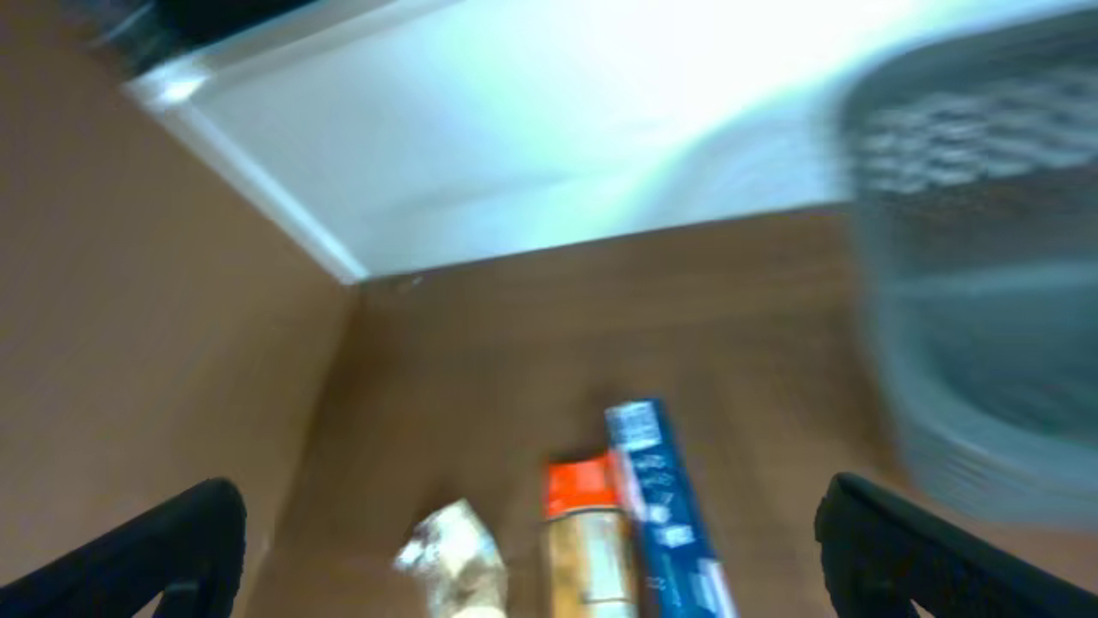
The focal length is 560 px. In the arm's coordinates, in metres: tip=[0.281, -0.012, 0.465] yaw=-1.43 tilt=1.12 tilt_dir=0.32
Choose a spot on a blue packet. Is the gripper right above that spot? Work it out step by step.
Blue packet: at (661, 505)
Spot straight below the gripper: below the image
Error right in the image: about -0.044 m
Error up in the image: about 0.118 m
Image right, in the arm's axes = (cos(yaw), sin(yaw)) = (cos(-1.43), sin(-1.43)) = (0.140, -0.990)
Image up, in the arm's axes = (-sin(yaw), cos(yaw)) = (0.990, 0.140)
Move = error right * image right + error up * image up = -0.044 * (0.140, -0.990) + 0.118 * (0.990, 0.140) = (0.111, 0.060) m
Goal = tip + move = (0.281, -0.012) + (0.111, 0.060) = (0.392, 0.048) m
Length of the move = sqrt(0.111^2 + 0.060^2) = 0.126 m
Lined up (within 0.02 m)? 0.126 >= 0.02, so no
